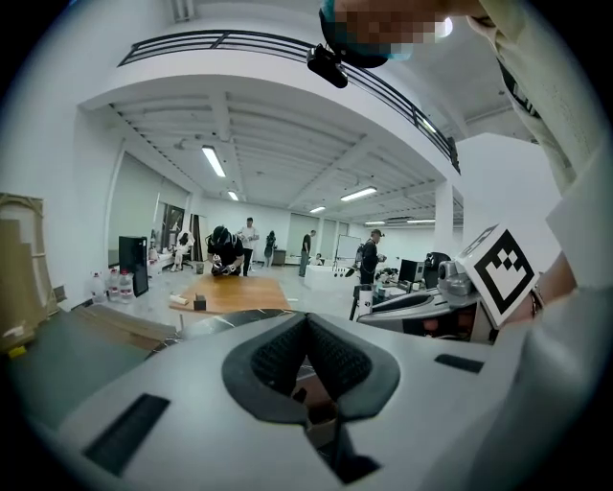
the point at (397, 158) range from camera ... 2.201 m
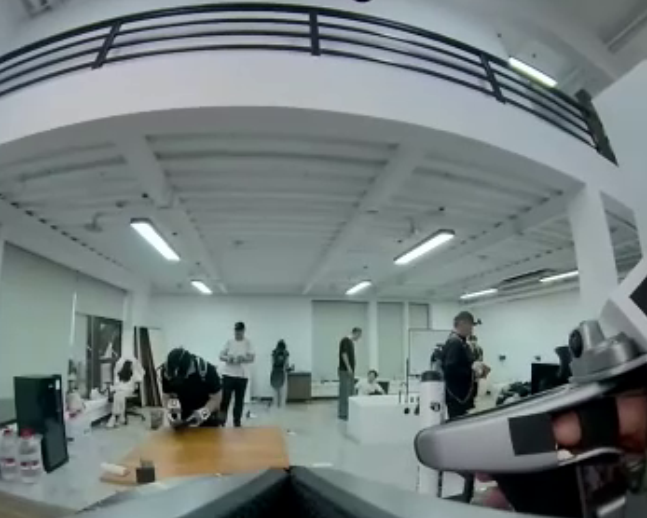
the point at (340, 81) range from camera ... 1.754 m
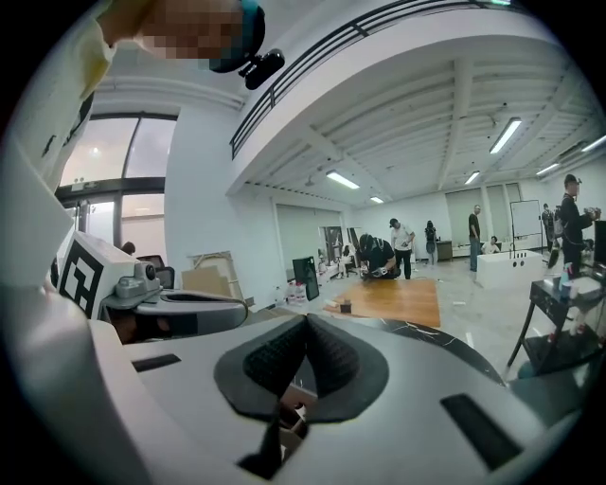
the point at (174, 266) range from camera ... 2.146 m
